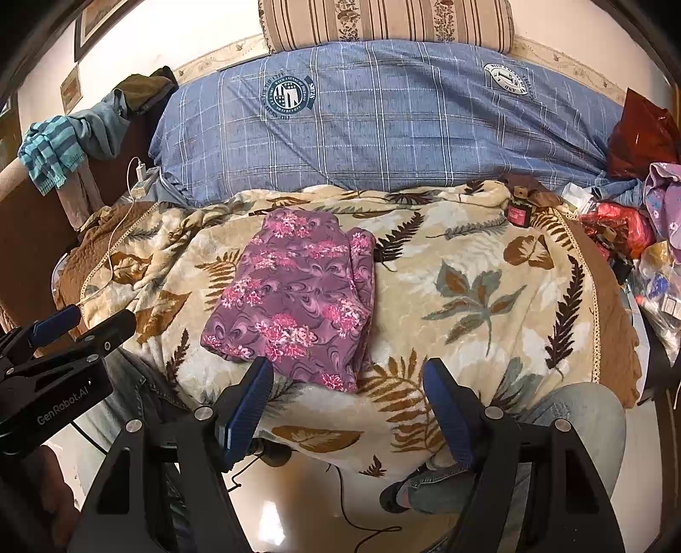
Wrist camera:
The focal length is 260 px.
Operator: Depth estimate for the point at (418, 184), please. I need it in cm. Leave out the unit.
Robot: 57
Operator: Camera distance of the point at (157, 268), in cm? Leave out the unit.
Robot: 47
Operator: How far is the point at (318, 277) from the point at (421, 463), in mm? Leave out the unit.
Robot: 305
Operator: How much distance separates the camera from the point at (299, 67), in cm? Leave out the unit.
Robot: 49
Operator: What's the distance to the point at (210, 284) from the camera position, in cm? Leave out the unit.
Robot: 43
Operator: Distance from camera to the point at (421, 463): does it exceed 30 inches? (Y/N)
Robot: N
